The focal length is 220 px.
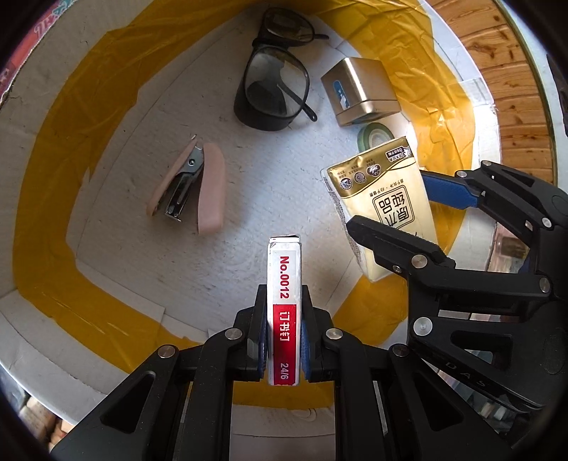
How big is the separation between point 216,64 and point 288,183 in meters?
0.12

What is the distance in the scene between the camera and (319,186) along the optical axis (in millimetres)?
176

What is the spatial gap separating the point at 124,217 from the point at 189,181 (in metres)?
0.06

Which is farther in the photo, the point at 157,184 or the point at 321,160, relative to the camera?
the point at 321,160

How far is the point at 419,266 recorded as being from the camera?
72 mm

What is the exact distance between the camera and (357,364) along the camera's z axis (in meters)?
0.06

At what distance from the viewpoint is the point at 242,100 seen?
0.13 metres

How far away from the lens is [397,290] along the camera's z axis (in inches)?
5.49

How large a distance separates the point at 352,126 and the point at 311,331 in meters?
0.18

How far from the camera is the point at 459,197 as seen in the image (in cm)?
9.2

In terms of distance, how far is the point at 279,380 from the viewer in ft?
0.28

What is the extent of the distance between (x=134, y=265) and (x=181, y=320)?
5.5 cm

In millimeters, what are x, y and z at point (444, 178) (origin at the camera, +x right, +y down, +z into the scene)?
(93, -32, 96)

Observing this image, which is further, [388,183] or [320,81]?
[320,81]

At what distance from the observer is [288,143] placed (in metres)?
0.16

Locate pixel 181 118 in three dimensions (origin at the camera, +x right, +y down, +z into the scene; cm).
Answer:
(-7.3, -8.5, 13.2)

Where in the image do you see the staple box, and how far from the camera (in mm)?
(284,301), 88 mm
